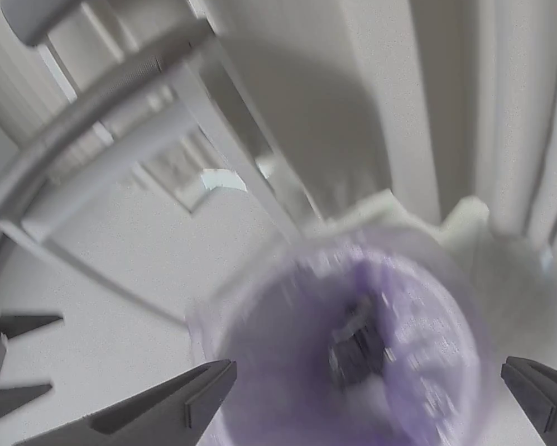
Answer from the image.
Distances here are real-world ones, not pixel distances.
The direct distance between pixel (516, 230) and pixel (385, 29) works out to 354mm.
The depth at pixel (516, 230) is 348mm.
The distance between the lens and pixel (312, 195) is 535mm.
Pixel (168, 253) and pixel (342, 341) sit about 641mm from each other.
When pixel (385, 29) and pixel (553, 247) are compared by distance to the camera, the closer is pixel (385, 29).
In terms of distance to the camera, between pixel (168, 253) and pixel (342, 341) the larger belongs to pixel (168, 253).
